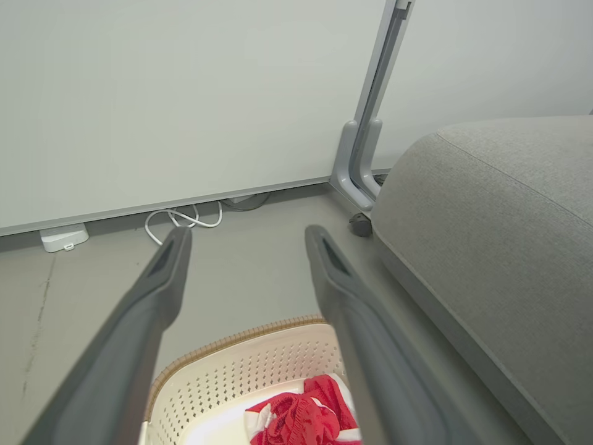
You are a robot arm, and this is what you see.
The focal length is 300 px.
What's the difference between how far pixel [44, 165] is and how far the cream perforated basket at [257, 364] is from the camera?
~0.082 meters
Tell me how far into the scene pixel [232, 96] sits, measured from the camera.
~0.604 meters
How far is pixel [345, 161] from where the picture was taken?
~0.865 meters
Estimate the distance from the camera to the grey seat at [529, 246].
~0.402 meters
